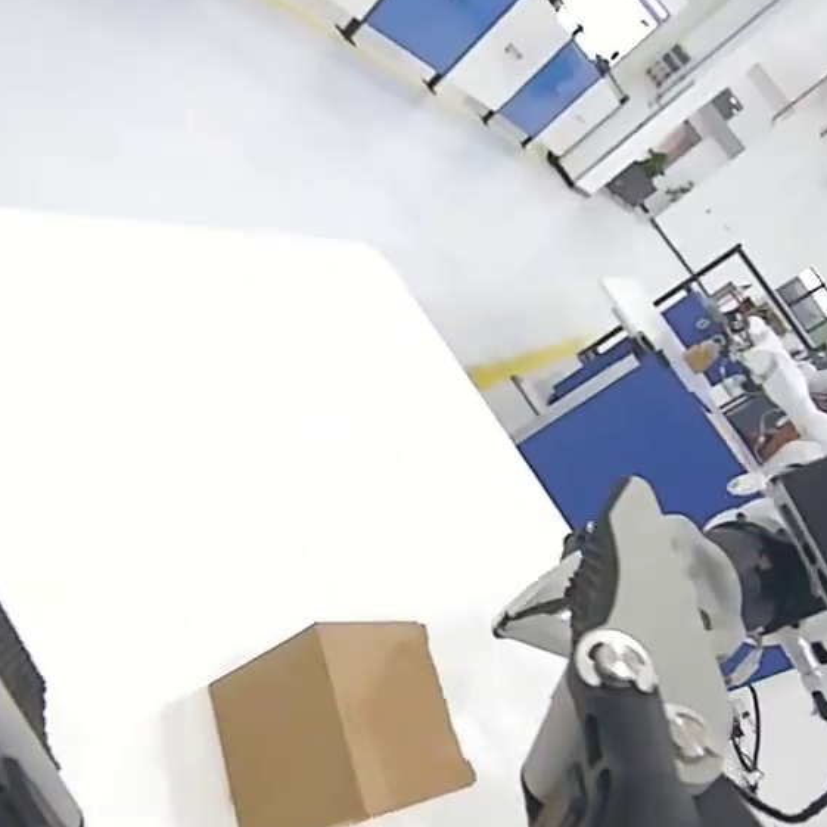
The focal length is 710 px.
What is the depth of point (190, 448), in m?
0.435
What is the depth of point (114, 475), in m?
0.382
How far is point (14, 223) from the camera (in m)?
0.422
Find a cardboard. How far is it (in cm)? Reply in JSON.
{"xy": [332, 730], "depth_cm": 29.9}
